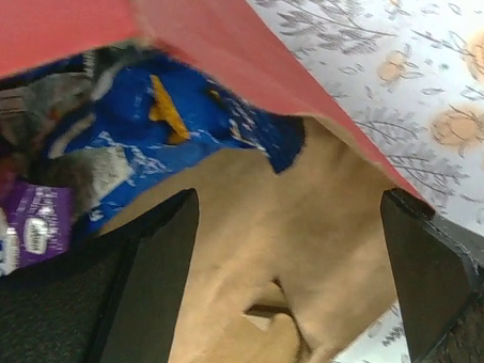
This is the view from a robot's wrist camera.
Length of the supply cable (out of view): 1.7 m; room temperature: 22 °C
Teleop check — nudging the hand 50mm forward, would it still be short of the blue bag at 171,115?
yes

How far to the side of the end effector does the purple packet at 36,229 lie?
148mm left

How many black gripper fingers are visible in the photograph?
Two

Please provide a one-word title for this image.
Packets

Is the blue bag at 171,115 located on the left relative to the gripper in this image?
yes

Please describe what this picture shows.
A gripper is positioned over an open red container with a brown interior that holds blue and purple packaging, resting on a surface with a floral pattern.

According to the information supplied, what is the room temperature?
22 °C

